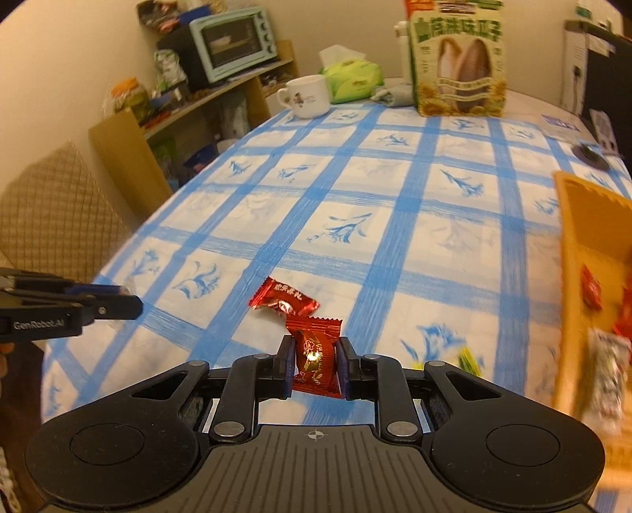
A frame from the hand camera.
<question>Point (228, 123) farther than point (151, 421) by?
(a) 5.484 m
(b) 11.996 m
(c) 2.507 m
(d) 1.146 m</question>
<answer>d</answer>
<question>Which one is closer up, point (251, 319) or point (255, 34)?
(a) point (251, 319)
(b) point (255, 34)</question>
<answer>a</answer>
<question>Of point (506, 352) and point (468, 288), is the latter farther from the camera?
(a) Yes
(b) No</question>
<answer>a</answer>
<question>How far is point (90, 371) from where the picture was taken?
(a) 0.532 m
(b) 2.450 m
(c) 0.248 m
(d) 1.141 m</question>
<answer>c</answer>
